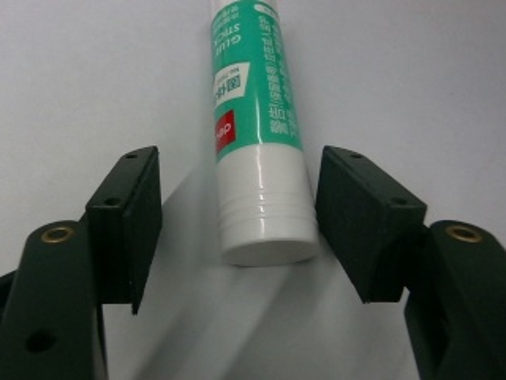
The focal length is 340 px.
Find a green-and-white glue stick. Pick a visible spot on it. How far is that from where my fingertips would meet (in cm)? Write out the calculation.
Where the fingertips would meet: pixel (231, 175), depth ~ 10.8 cm
Green-and-white glue stick: pixel (258, 133), depth ~ 9.0 cm
Ahead = object depth - fingertip depth = 9.0 - 10.8 = -1.8 cm
Right of the fingertips ~ 0.6 cm
Down from the fingertips ~ -1.0 cm
Distance = sqrt(ahead**2 + right**2 + down**2) = sqrt((-1.8)**2 + 0.6**2 + (-1.0)**2) = 2.1 cm
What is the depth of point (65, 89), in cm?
12.8
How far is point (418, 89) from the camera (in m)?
0.129
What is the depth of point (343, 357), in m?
0.089
